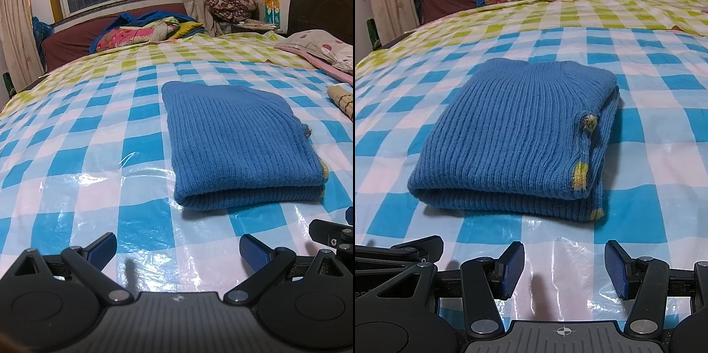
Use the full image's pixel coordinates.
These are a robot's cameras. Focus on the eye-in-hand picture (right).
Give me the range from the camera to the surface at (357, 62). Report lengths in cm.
189.5 cm
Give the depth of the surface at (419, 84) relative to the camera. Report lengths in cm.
48.0 cm
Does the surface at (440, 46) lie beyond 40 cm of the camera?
Yes
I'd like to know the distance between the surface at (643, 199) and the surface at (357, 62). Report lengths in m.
2.593 m
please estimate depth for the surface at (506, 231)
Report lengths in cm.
20.7 cm
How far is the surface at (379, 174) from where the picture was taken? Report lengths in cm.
29.6 cm
